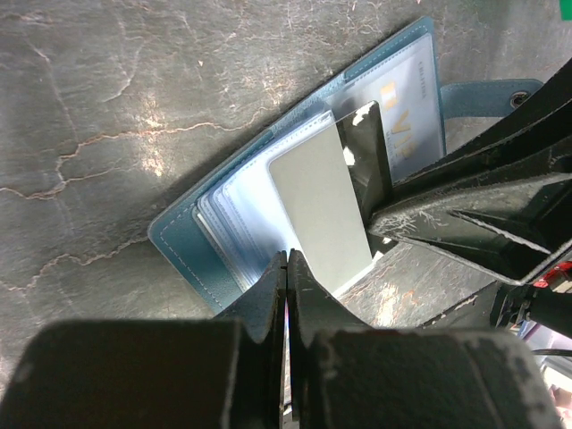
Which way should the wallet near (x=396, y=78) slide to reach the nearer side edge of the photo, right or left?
right
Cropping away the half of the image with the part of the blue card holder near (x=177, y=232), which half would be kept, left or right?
right
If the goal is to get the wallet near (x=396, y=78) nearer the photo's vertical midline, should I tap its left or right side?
right
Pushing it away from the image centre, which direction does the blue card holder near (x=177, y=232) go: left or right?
left
